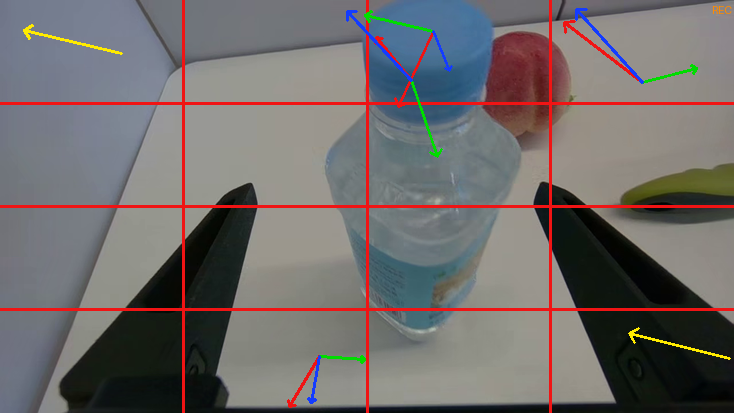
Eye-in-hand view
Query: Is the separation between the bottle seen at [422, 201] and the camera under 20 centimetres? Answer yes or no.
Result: Yes
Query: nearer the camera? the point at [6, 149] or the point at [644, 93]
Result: The point at [6, 149]
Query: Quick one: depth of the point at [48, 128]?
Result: ~23.9 centimetres
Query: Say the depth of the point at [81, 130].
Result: ~26.4 centimetres
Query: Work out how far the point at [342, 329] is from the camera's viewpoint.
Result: ~22.4 centimetres
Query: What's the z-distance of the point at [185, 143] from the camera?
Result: ~32.2 centimetres
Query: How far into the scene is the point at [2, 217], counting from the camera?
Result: ~20.7 centimetres
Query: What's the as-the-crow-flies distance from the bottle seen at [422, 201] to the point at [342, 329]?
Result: ~13.4 centimetres
